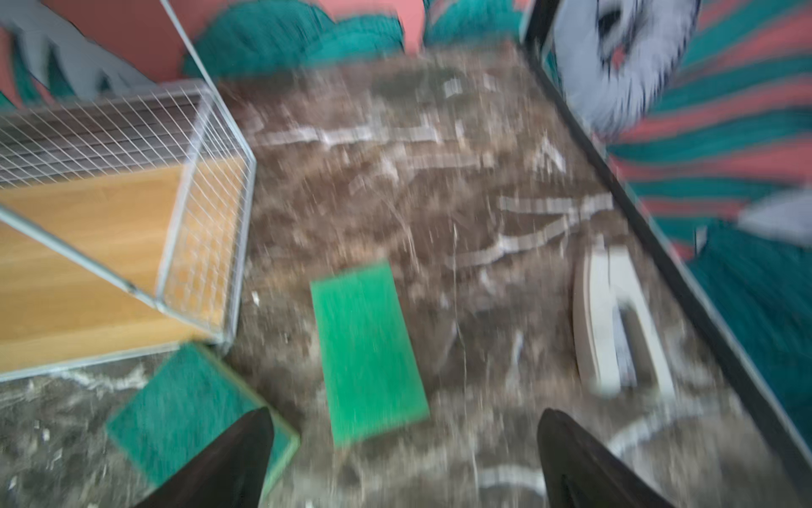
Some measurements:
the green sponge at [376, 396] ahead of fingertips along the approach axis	3 inches.
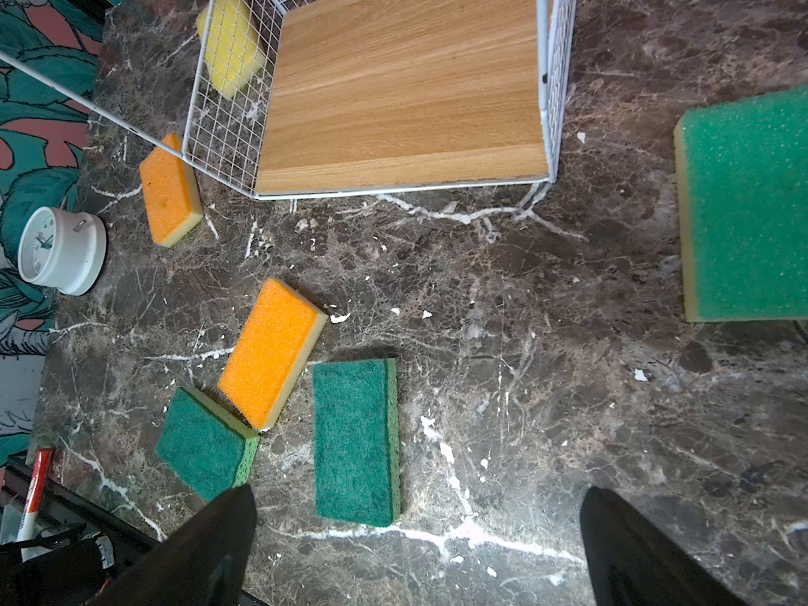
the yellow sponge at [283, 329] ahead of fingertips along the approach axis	8 inches.
